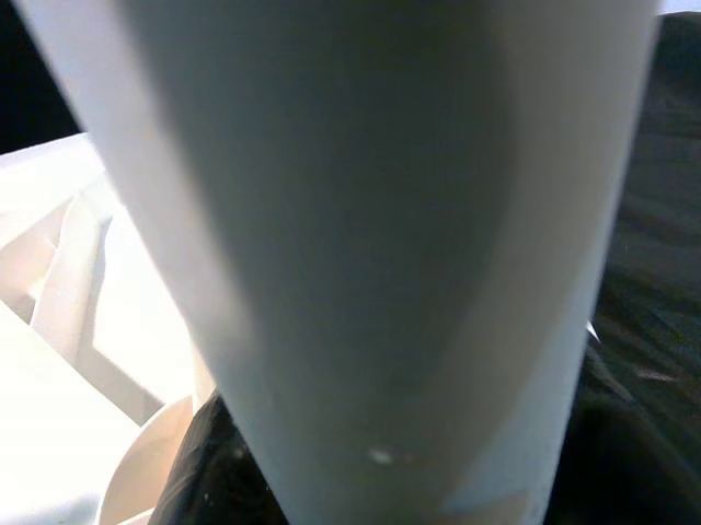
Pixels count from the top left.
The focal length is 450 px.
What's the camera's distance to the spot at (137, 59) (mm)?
Maybe 67 millimetres.
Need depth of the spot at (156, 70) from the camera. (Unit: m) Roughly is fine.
Roughly 0.07 metres from the viewpoint.
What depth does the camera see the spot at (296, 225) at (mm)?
Estimated at 74 millimetres.
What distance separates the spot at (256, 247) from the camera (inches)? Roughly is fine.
Approximately 4 inches.
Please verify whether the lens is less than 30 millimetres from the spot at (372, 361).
no
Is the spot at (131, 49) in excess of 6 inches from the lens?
no
